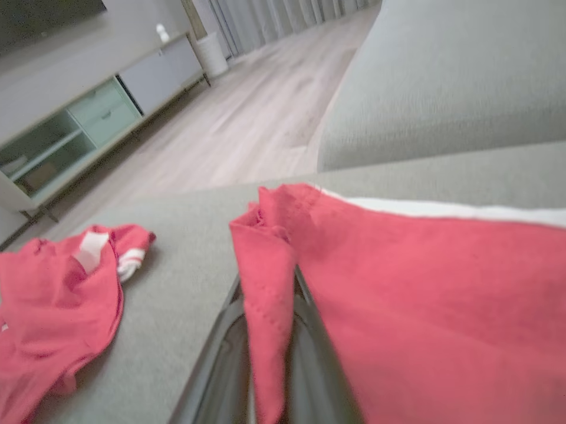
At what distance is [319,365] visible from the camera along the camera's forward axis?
0.061 meters

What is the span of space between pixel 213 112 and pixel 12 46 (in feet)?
4.075

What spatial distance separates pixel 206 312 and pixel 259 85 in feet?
7.307

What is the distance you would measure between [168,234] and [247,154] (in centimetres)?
106.2

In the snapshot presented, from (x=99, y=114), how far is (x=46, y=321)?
6.768 feet

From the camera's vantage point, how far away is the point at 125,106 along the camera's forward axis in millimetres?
2051

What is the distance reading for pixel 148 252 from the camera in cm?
32.0

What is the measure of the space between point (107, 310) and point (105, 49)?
2.703 meters

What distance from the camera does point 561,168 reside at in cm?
22.2

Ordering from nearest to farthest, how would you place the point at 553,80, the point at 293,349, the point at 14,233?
the point at 293,349 → the point at 553,80 → the point at 14,233

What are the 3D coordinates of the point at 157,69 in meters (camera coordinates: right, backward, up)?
(-0.972, -2.266, 1.103)

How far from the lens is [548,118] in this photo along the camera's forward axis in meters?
0.350

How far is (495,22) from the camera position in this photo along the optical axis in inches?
19.42

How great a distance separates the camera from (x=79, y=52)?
208.3 centimetres

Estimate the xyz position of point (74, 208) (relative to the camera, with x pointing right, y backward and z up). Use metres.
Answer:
(-1.286, -1.718, 0.023)

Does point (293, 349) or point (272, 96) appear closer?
point (293, 349)

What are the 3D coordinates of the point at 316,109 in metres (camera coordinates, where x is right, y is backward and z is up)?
(0.161, -1.454, 0.493)

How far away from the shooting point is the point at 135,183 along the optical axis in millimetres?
1643

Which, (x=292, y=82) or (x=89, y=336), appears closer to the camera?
(x=89, y=336)

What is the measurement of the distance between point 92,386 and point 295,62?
2.439m

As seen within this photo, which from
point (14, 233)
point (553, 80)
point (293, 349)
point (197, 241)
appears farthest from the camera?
point (14, 233)

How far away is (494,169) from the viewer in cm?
24.3

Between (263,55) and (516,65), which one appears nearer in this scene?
(516,65)
